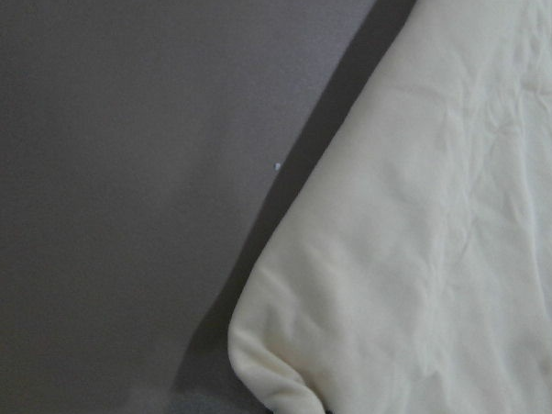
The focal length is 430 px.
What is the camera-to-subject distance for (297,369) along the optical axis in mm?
153

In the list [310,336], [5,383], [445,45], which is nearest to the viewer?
[5,383]

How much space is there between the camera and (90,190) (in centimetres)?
13.4

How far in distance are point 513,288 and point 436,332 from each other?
0.064 metres

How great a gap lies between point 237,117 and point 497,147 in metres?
0.136

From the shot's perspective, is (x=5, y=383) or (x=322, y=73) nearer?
(x=5, y=383)

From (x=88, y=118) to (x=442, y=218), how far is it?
14.1 centimetres

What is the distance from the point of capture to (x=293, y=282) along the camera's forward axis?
15.5 cm

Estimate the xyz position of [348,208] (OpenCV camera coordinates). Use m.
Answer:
(0.028, 0.001, 0.161)

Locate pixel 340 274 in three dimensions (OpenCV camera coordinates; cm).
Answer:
(2.4, 2.5, 15.8)

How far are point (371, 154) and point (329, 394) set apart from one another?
0.297 feet

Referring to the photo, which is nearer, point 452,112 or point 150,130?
point 150,130

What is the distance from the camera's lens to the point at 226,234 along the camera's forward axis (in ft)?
0.514

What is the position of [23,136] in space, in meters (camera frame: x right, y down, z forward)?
(-0.074, -0.021, 0.125)

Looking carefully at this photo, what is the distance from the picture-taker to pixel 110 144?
0.137 m

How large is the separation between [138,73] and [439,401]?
186mm

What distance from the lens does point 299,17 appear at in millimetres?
167

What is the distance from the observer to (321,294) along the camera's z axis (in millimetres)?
156

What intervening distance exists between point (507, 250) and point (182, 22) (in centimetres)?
19.0

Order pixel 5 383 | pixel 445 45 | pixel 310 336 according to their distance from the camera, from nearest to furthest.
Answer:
pixel 5 383
pixel 310 336
pixel 445 45

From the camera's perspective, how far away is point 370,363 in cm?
16.2

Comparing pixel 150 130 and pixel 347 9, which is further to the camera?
pixel 347 9

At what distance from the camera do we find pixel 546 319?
241 mm
